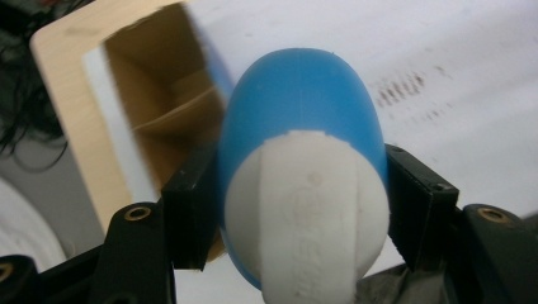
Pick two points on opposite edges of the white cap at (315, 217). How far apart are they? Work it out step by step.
Physical size ≈ 4.1 cm
Edge pixels: (225, 217), (387, 217)
Size in the image = 387 − 225 = 162 px
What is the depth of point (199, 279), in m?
0.43
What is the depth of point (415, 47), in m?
0.41
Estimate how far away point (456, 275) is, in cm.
6.8
